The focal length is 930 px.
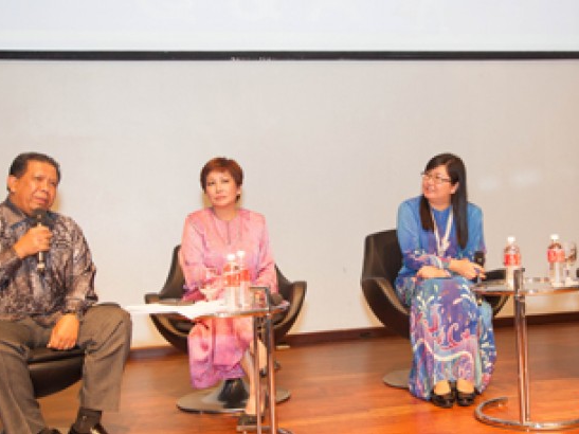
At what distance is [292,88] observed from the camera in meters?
6.33

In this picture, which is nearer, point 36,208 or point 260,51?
point 36,208

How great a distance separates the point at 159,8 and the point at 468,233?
8.55 feet

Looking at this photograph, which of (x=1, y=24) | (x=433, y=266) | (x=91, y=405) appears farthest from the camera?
(x=1, y=24)

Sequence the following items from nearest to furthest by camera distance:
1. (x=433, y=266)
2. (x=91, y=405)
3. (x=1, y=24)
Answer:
1. (x=91, y=405)
2. (x=433, y=266)
3. (x=1, y=24)

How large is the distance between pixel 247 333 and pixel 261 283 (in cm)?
33

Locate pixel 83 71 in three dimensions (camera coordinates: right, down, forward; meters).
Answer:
(-1.33, -0.94, 6.06)

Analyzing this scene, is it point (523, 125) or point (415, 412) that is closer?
point (415, 412)

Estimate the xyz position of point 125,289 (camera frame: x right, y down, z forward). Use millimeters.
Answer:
(-1079, 478, 6180)

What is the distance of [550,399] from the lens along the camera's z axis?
4.50m

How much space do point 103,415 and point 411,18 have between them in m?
3.46

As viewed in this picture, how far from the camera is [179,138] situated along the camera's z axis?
618 cm

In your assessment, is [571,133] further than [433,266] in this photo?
Yes

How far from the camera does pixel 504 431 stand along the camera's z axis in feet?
13.0

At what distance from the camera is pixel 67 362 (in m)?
3.95

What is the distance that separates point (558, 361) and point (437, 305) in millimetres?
1304

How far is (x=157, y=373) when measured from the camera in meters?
5.70

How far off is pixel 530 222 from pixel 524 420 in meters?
2.95

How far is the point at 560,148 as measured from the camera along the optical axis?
672 centimetres

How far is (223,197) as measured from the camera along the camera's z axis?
459 centimetres

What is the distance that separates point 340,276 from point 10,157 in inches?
91.2

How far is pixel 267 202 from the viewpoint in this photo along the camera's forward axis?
633cm

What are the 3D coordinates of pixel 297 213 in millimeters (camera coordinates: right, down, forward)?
(59, -25, 6380)
